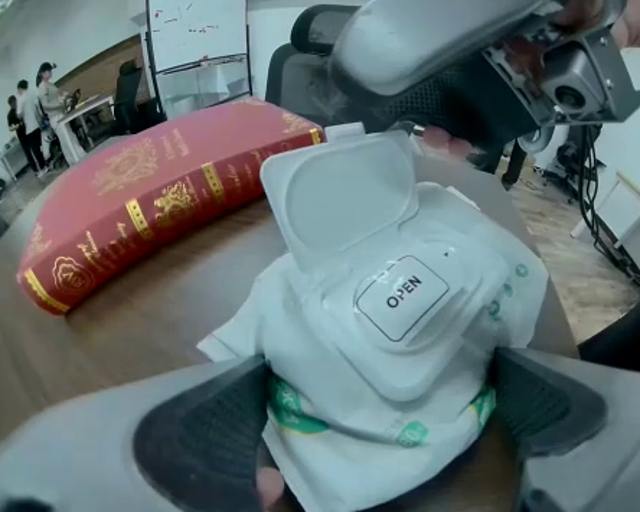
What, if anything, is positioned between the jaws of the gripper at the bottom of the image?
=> A white soft package with green markings is positioned between the jaws and appears to be in contact with them.
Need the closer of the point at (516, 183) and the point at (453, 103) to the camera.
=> Measured from the camera, the closer of the point at (516, 183) and the point at (453, 103) is the point at (453, 103).
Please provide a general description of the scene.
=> The photograph shows an indoor room resembling an office or a workshop, viewed from just above a brown tabletop. A white package with a raised flap and a thick red book with gold decoration are in the foreground. A whiteboard, office chairs and several people are visible in the background.
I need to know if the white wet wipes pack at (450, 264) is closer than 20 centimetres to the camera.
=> Yes
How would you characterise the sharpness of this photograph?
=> The image is somewhat soft, and fine details in the background are indistinct.
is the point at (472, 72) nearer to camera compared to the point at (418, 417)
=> No
